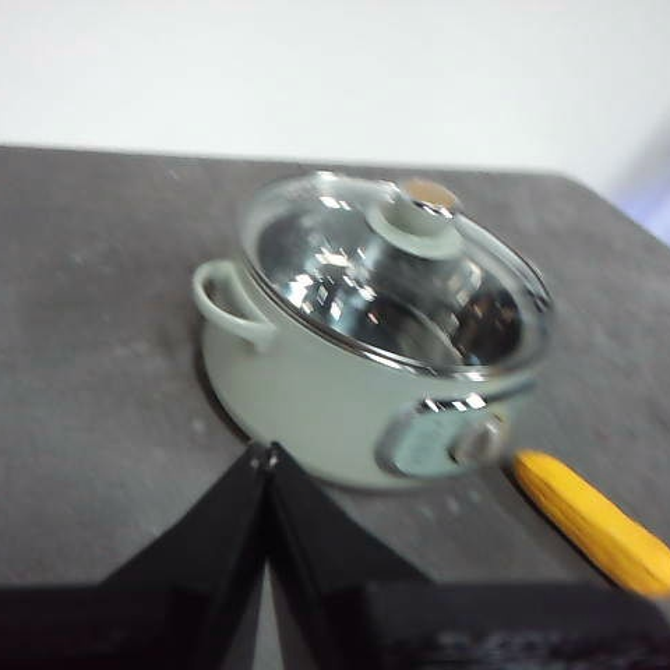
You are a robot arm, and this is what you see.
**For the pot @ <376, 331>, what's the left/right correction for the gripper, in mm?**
Right: 100 mm

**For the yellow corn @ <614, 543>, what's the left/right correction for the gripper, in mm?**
Right: 246 mm

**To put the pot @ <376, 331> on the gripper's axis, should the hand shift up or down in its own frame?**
Down

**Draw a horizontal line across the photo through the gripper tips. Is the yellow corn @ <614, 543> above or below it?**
Below

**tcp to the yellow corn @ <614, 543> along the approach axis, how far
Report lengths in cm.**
25.4 cm

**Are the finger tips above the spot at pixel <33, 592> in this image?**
Yes

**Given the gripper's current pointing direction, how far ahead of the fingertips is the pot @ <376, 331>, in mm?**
417 mm

